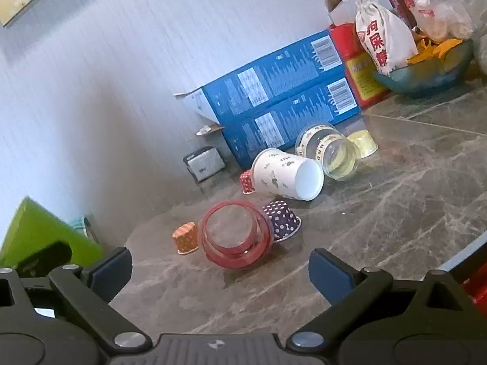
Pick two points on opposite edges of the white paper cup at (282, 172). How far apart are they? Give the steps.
True size ~ 9.5 cm
Edge pixels: (252, 166), (323, 182)
Size in pixels = sqrt((323 - 252)**2 + (182 - 166)**2) = 73 px
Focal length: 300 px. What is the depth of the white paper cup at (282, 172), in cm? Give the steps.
Depth = focal length * true size / size in pixels = 300 * 9.5 / 73 = 39.0 cm
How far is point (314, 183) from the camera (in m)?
0.355
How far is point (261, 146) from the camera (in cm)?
63.4
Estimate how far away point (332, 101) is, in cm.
59.9
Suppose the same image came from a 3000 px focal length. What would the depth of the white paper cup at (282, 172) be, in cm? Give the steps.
Depth = focal length * true size / size in pixels = 3000 * 9.5 / 73 = 390.4 cm
